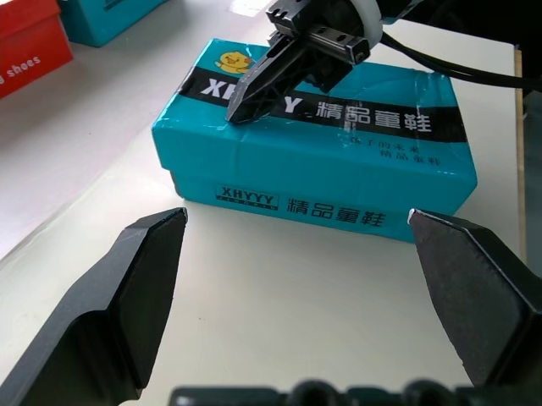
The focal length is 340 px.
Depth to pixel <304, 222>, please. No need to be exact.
around 28 centimeters

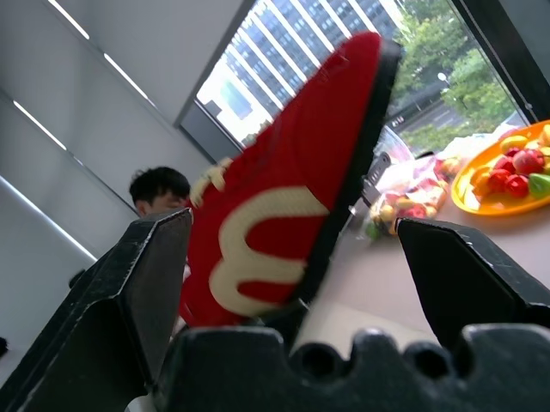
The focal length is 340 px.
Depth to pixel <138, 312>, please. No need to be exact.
around 6 centimeters

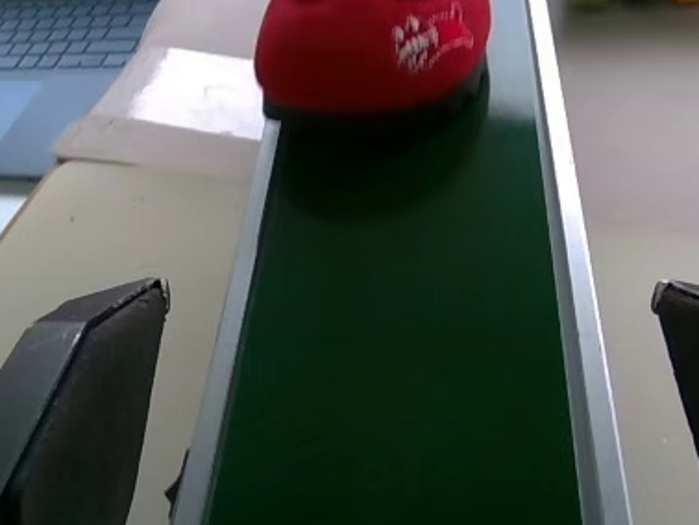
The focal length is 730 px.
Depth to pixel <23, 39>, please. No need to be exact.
around 58 centimeters

